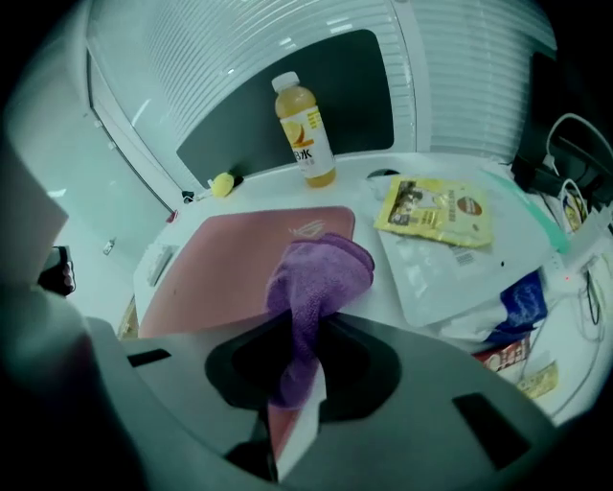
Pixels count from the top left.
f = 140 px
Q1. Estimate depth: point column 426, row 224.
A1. Approx. 9.6cm.

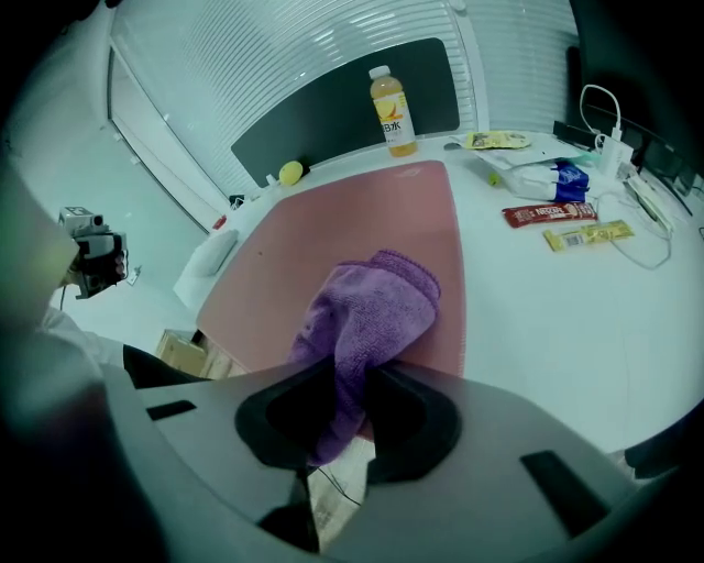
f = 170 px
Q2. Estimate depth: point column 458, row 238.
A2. Approx. 15.0cm.

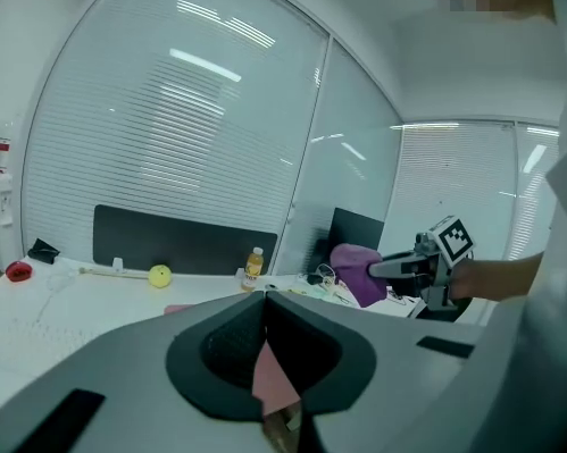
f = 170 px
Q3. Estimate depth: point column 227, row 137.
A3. Approx. 63.5cm.

